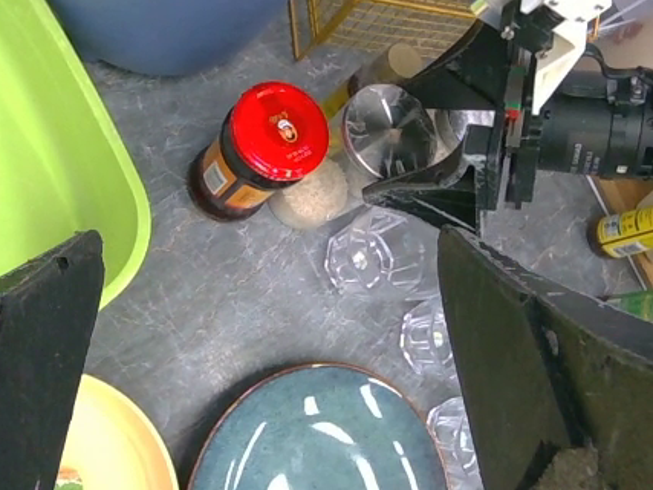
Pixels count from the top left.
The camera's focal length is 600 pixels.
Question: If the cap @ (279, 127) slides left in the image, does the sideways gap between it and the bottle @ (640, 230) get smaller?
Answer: No

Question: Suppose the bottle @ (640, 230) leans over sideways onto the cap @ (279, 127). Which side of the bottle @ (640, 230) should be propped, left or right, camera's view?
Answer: Left

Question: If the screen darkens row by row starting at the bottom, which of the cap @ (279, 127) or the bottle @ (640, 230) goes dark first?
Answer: The bottle

